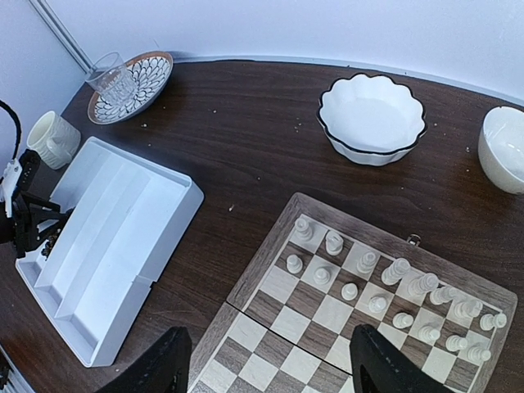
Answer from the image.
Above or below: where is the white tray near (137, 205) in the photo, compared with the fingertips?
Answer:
above
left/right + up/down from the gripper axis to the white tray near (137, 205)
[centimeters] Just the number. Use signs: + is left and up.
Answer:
[19.1, -7.9]
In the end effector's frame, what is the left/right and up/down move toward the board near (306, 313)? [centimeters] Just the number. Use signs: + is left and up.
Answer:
[-3.7, -11.8]
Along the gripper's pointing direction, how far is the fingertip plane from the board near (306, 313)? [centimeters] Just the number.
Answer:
12.0
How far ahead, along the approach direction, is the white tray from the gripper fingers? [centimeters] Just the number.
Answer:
27.6
